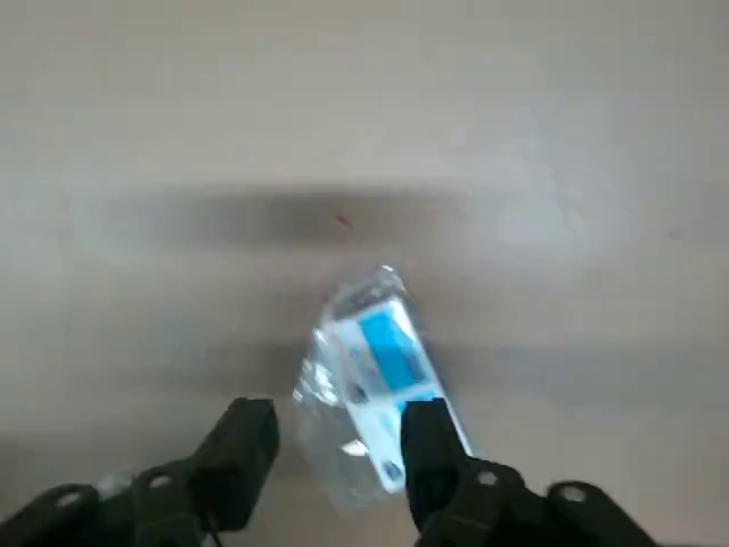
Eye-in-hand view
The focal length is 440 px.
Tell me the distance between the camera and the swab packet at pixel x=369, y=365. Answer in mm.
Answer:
247 millimeters
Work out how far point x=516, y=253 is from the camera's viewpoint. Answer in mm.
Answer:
236 millimeters
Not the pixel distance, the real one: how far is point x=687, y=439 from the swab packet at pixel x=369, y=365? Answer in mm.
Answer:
181 millimeters
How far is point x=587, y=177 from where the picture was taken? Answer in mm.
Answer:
227 millimeters
